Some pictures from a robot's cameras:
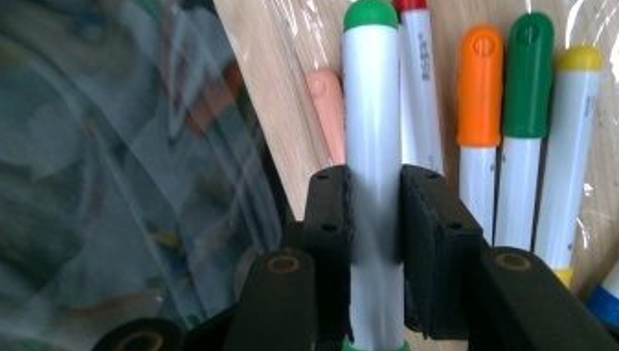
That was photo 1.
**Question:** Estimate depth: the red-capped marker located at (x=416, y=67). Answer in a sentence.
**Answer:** I'd say 15.2 centimetres.

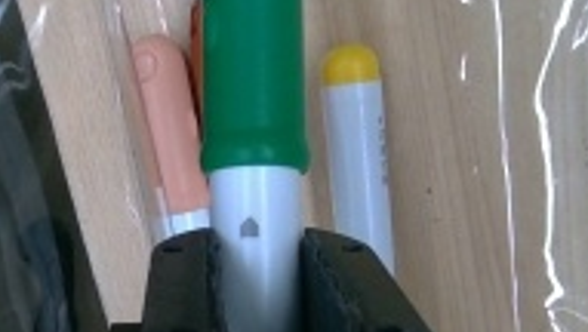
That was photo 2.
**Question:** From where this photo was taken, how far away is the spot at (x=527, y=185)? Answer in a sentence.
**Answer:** I'd say 19.2 centimetres.

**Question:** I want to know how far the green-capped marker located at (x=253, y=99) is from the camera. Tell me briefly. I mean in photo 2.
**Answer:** Approximately 10.9 centimetres.

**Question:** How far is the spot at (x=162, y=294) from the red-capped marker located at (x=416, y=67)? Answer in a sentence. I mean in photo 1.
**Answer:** My estimate is 18.2 centimetres.

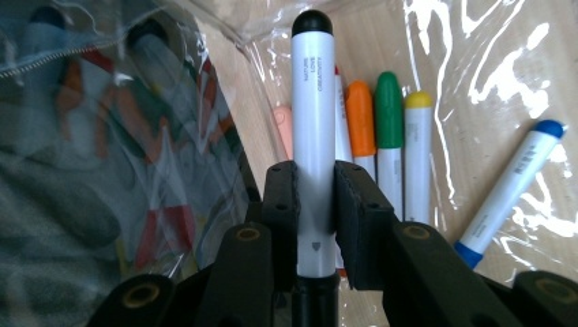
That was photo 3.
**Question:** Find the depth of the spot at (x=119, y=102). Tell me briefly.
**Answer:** Somewhere near 24.6 centimetres.

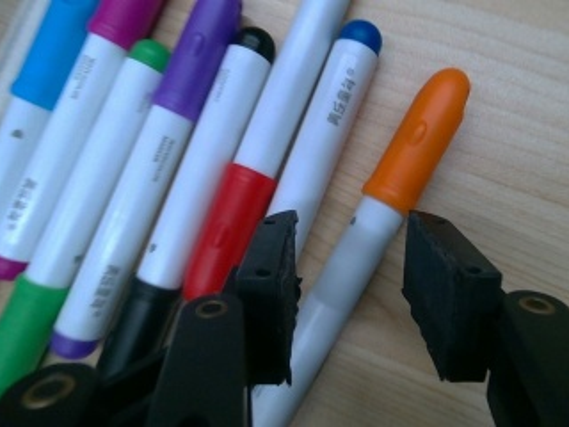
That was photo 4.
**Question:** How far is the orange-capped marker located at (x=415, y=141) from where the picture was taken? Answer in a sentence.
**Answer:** The depth is 11.3 centimetres.

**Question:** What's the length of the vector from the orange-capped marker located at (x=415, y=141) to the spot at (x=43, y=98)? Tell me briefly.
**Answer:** Close to 12.6 centimetres.

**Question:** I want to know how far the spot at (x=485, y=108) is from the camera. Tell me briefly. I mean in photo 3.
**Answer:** Roughly 18.6 centimetres from the viewpoint.

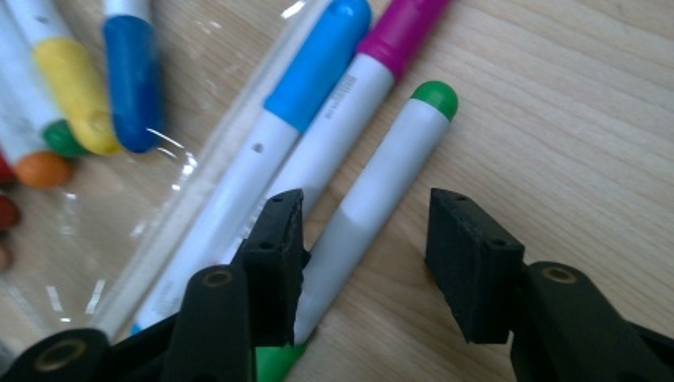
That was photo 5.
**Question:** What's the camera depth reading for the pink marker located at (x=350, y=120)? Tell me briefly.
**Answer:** Looks like 10.6 centimetres.

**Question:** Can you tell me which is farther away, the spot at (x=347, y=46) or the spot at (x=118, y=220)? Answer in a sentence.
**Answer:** I'd go with the spot at (x=118, y=220).

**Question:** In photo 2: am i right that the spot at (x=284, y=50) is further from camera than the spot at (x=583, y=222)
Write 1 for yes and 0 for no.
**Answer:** 0

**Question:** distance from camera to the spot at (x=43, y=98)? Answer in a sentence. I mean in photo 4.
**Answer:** Its depth is about 14.0 centimetres.

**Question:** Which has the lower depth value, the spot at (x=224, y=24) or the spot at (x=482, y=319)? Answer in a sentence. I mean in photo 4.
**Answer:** The closer one is the spot at (x=482, y=319).

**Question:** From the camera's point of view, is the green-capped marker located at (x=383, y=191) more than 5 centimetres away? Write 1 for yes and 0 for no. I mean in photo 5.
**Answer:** 1

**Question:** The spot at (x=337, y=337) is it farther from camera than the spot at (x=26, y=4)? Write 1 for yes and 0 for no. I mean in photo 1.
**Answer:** 0

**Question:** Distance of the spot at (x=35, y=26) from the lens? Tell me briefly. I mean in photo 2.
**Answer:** 18.6 centimetres, roughly.

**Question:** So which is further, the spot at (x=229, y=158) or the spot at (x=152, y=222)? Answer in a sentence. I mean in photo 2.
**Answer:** That would be the spot at (x=152, y=222).

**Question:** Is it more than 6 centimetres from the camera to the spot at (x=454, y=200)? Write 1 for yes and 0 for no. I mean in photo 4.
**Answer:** 1

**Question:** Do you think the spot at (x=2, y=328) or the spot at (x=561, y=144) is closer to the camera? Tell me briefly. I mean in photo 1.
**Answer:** Should be the spot at (x=561, y=144).

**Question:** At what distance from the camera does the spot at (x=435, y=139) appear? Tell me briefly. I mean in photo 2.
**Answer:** Looks like 19.0 centimetres.

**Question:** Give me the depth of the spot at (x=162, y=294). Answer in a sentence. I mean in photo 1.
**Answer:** The spot at (x=162, y=294) sits about 23.1 centimetres away.

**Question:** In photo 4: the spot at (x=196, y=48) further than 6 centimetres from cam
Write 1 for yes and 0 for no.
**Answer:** 1

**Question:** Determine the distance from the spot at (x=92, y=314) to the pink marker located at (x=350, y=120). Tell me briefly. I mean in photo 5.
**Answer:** Close to 11.9 centimetres.

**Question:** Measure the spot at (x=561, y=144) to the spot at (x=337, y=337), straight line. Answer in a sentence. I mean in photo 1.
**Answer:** The distance is about 12.5 centimetres.

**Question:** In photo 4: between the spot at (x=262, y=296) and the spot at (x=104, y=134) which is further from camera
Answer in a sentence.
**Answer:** The spot at (x=104, y=134) is farther.

